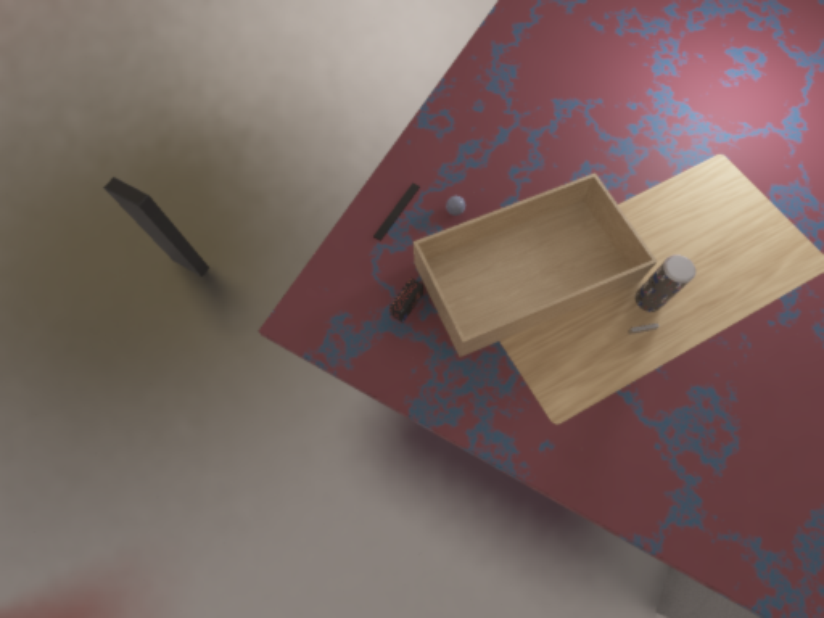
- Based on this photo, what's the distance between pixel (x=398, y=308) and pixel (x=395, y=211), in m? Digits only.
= 0.241
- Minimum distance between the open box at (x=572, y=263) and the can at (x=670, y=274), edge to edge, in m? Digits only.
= 0.013
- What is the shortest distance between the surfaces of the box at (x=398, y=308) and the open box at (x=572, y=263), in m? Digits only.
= 0.010
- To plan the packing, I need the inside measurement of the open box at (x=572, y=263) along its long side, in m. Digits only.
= 0.374
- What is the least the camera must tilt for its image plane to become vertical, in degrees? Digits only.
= 67
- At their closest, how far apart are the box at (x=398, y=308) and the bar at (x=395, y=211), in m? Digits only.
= 0.123
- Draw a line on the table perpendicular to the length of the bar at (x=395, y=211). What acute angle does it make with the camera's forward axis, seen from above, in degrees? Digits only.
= 58
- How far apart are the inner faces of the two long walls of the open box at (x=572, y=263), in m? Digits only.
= 0.202
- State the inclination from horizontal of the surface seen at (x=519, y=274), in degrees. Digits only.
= 0
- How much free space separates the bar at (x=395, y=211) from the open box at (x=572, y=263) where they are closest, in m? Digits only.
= 0.087
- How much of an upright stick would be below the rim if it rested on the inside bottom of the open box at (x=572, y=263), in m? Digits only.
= 0.077
